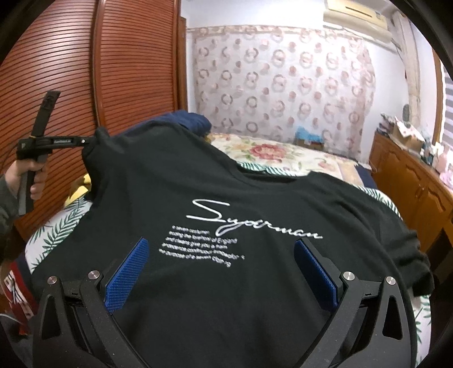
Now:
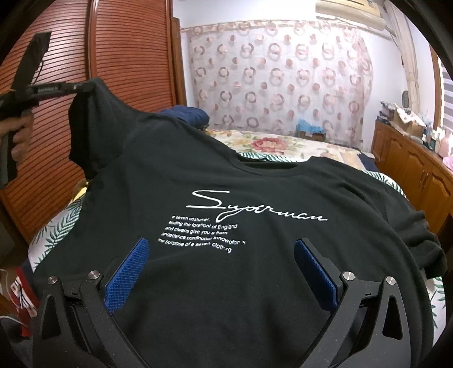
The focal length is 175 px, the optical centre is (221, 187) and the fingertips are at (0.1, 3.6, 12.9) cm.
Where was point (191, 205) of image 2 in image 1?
[191, 215]
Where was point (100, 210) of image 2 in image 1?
[101, 215]
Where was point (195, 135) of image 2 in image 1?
[196, 142]
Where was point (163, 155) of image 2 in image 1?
[164, 162]
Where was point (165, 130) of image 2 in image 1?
[166, 136]
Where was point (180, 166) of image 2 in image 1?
[181, 174]
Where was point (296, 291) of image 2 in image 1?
[290, 305]
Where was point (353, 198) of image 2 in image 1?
[348, 217]
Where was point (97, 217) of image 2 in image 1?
[97, 222]
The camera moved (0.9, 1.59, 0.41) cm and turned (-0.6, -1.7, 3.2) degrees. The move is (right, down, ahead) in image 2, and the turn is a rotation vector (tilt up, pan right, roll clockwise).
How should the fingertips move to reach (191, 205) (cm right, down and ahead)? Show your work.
In image 1: (191, 215)
Lens distortion: too large to triangulate
Depth: about 24.5 cm
Right of the camera: about -4.3 cm
Down from the camera: about 2.4 cm
Offset = (right, down, depth) - fingertips = (-4.3, 2.4, 24.5) - (0.1, 3.6, 12.9) = (-4.4, -1.2, 11.6) cm
Is that point where the fingertips would close? no
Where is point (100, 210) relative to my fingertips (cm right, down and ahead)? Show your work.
In image 1: (101, 215)
Lens distortion: too large to triangulate
Depth: about 21.0 cm
Right of the camera: about -17.6 cm
Down from the camera: about 3.3 cm
Offset = (right, down, depth) - fingertips = (-17.6, 3.3, 21.0) - (0.1, 3.6, 12.9) = (-17.7, -0.3, 8.1) cm
Is that point where the fingertips would close? no
